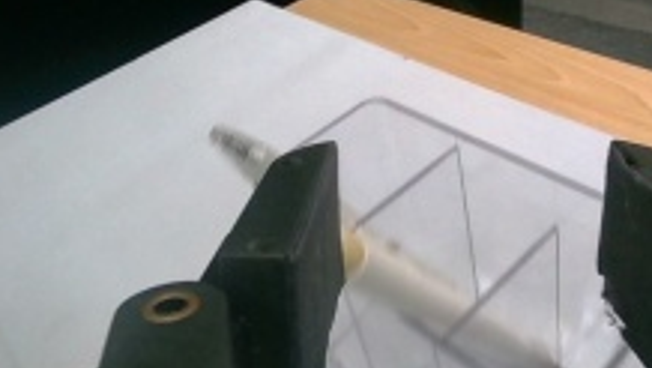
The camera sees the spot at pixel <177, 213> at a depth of 39.2 cm.
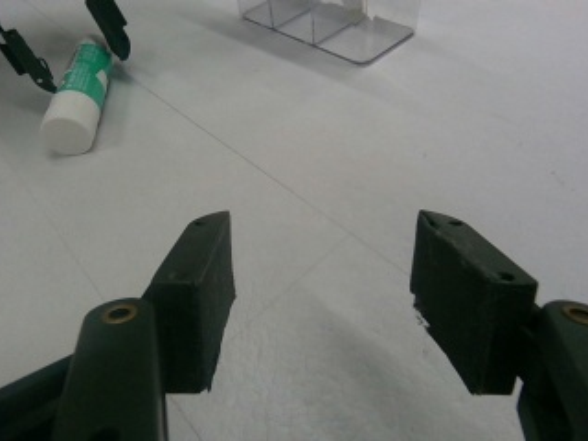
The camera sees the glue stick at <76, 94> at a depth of 21.7 cm.
